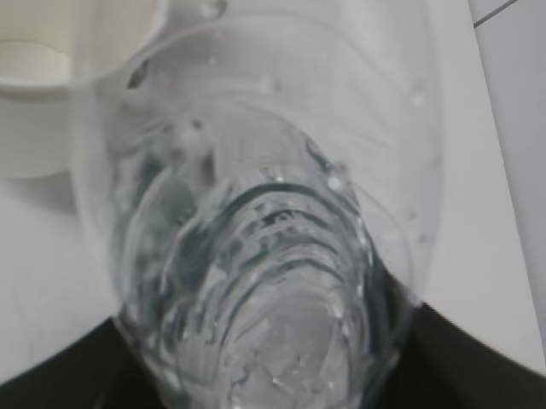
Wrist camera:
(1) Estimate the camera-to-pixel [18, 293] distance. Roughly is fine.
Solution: 187 mm.
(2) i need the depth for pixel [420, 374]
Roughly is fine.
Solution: About 67 mm from the camera.
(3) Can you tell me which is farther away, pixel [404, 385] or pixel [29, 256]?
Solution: My answer is pixel [29, 256].
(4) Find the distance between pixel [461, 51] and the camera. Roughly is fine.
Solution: Close to 497 mm.
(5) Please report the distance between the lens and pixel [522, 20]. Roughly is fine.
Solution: Its depth is about 489 mm.
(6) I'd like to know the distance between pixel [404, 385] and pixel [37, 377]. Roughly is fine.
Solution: Close to 61 mm.
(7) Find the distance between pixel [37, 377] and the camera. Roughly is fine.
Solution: About 64 mm from the camera.
